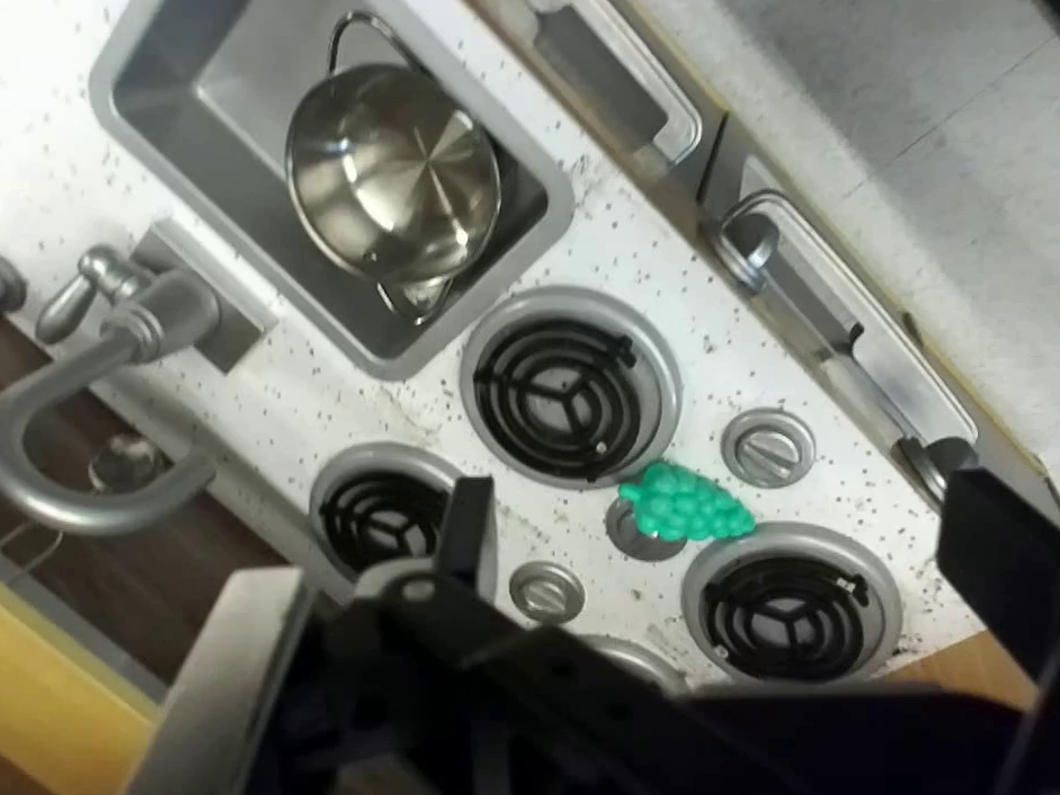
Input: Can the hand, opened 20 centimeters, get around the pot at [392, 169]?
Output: yes
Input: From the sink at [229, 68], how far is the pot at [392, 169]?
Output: Best guess: 13.8 centimeters.
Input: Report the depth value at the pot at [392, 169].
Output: Close to 48.1 centimeters.
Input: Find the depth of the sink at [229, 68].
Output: It's 51.8 centimeters away.
